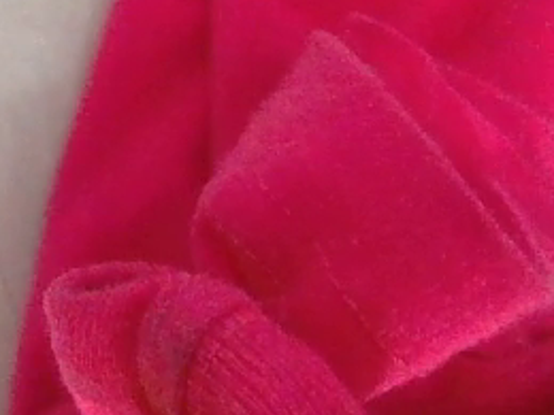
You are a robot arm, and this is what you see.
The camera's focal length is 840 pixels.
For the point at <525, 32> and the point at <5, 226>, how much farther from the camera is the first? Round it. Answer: about 5 centimetres
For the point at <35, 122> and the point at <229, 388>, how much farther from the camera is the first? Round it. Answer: about 7 centimetres
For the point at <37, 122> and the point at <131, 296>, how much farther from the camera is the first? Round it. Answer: about 5 centimetres
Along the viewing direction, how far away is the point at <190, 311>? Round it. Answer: about 8 centimetres
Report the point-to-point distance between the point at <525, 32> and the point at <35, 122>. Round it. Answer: about 11 centimetres
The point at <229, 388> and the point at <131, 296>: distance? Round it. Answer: about 2 centimetres
